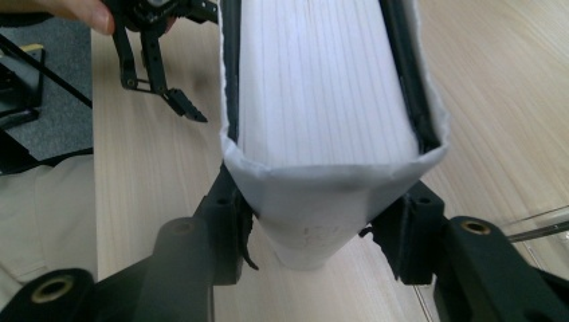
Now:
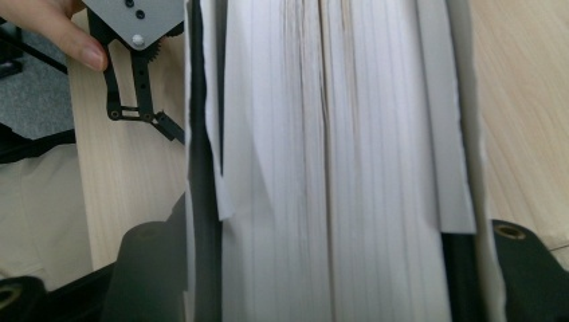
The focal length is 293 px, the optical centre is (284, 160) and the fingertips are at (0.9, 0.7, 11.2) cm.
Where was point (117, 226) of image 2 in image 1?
[126, 225]
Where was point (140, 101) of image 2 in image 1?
[153, 74]
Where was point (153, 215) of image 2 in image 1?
[162, 213]
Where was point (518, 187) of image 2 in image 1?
[501, 166]
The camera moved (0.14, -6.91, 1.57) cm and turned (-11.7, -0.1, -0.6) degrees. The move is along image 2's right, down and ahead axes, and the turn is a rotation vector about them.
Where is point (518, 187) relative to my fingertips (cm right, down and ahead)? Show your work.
In image 1: (501, 166)
Lens distortion: small
With the camera's turn undone = (501, 166) rotated by (11.7, 0.1, 0.6) degrees = (506, 108)
Parallax in y = 108 − 187 = -79 px
Pixels from centre = 108 − 160 = -52 px
Depth = (focal length × move down − pixels from centre × move ahead) ÷ parallax = (293 × (-6.91) − (-52) × 1.57) ÷ (-79) = (-2024.63 − (-81.64)) ÷ (-79) = -1942.99 ÷ (-79) = 24.6 cm
Right of the camera ≈ 19.9 cm
Down from the camera ≈ 2.3 cm
From the fingertips = (right, down, depth) − fingertips = (19.9, 2.3, 24.6) − (0.9, 0.7, 11.2) = (19.0, 1.6, 13.4) cm
Between the fingers? no
